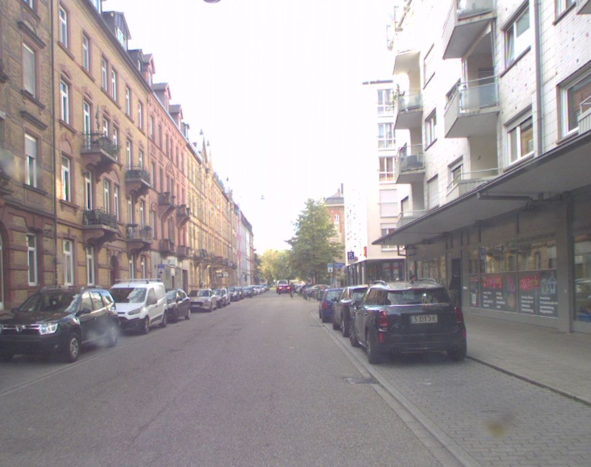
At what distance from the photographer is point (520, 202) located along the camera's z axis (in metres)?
14.8

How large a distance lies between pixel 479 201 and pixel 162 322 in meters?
11.7

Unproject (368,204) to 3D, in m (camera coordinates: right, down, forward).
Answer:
(5.74, -2.17, 42.85)

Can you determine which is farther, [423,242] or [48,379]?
[423,242]

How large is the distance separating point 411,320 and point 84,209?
1847cm

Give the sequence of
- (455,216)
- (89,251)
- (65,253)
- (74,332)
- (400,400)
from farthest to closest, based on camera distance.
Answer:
(89,251) → (65,253) → (455,216) → (74,332) → (400,400)

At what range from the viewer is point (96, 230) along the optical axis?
2270cm

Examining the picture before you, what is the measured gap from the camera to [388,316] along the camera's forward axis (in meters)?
9.30

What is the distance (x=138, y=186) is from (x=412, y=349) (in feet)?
78.4

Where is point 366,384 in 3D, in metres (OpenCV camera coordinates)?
(1.08, 2.35, 7.81)

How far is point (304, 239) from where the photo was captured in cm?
6569

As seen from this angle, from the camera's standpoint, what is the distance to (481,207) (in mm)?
15881

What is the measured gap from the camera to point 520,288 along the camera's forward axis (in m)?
15.5

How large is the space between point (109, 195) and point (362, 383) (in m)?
22.9

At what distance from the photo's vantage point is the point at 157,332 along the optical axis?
16.3 metres

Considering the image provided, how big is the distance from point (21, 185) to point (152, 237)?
1744 cm

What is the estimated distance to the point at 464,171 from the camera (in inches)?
764

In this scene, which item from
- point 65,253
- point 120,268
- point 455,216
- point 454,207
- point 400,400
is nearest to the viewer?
point 400,400

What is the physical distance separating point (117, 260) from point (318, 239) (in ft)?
127

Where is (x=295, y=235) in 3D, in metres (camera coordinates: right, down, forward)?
(-0.38, 0.35, 64.46)

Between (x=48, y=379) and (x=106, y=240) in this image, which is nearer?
(x=48, y=379)

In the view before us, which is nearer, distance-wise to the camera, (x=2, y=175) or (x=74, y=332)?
(x=74, y=332)

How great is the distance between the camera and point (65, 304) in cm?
1264
